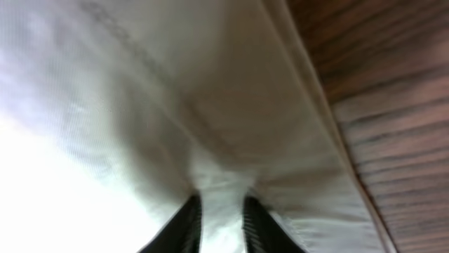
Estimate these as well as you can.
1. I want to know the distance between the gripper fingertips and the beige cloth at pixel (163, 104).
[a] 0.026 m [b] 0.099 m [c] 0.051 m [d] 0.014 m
c
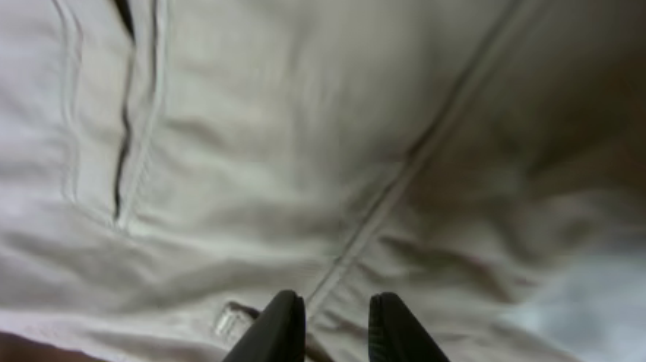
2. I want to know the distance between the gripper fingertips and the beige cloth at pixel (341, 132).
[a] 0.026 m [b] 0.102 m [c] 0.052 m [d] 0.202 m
c
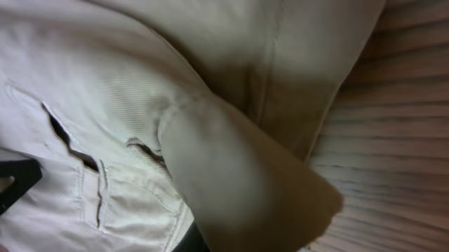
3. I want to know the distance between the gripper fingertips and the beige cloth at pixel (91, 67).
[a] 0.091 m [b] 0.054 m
a
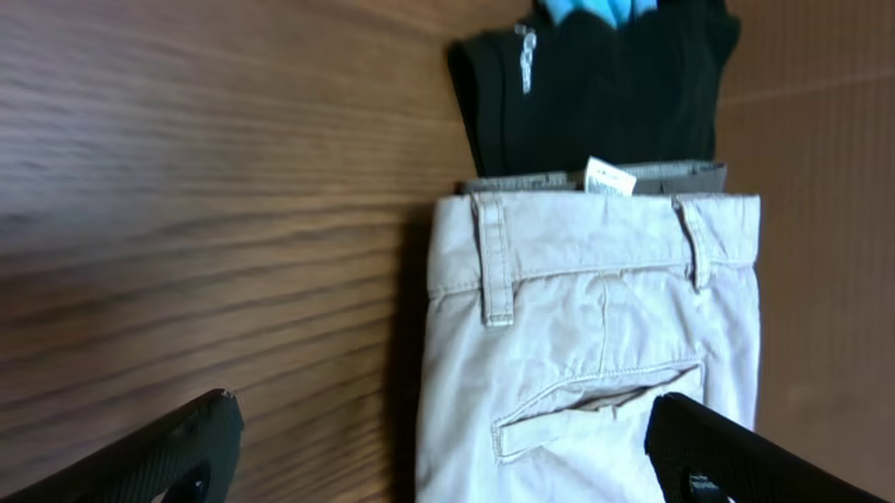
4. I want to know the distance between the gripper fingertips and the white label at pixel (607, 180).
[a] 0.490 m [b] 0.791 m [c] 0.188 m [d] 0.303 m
c
